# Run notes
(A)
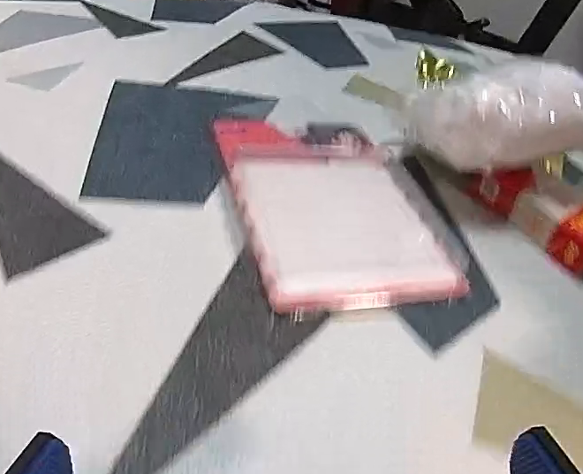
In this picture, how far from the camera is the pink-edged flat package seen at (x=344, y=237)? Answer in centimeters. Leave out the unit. 25.6
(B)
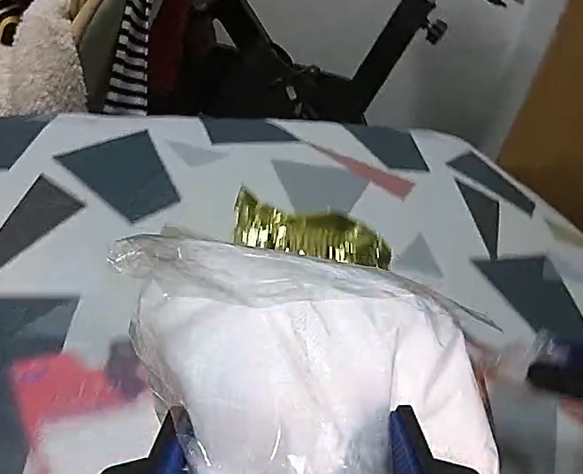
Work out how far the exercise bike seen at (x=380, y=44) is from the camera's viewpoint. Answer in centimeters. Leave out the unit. 103.9
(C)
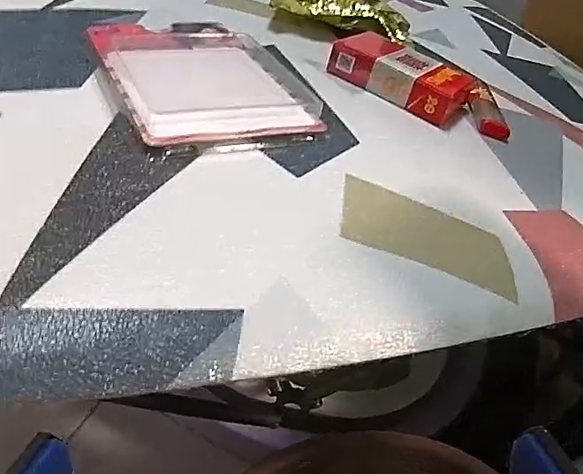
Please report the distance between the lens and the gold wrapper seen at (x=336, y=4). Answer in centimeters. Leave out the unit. 42.8
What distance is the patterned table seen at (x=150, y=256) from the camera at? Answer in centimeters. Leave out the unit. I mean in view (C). 19.4
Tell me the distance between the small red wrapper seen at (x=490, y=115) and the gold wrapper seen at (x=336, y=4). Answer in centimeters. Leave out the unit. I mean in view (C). 16.6
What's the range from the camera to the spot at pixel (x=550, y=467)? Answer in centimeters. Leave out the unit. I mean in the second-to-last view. 30.2
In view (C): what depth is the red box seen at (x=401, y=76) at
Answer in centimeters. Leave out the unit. 33.4
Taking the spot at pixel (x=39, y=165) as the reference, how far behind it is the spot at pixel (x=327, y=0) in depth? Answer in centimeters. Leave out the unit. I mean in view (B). 83.9
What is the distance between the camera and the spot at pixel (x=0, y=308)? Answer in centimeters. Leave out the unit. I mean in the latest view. 16.0
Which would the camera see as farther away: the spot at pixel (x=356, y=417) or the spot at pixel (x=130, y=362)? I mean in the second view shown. spot at pixel (x=130, y=362)
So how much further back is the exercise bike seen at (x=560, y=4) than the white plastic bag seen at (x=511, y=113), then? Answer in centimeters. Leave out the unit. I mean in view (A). 68.0
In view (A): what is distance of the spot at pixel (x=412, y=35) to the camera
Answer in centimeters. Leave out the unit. 60.0
